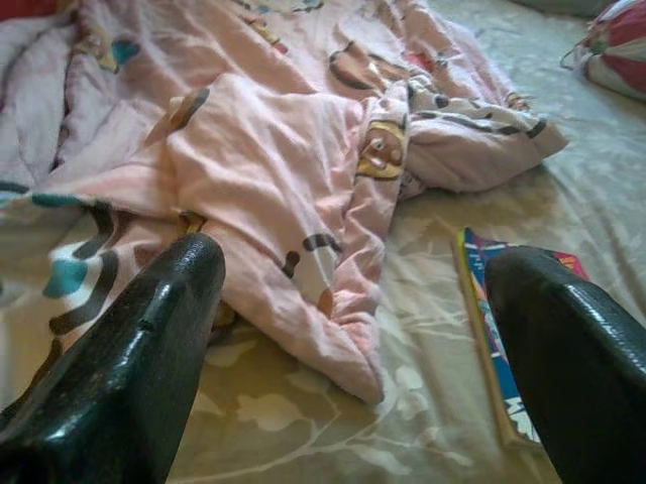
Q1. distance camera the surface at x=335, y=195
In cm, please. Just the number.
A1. 36.0

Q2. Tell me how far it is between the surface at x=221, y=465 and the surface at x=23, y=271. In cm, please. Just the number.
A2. 16.5

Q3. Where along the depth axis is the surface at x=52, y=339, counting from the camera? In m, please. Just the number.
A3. 0.220

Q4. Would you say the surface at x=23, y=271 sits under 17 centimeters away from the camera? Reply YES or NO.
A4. NO

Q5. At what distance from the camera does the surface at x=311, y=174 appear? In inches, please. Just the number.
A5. 13.9

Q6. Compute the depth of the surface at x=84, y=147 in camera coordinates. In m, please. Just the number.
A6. 0.349

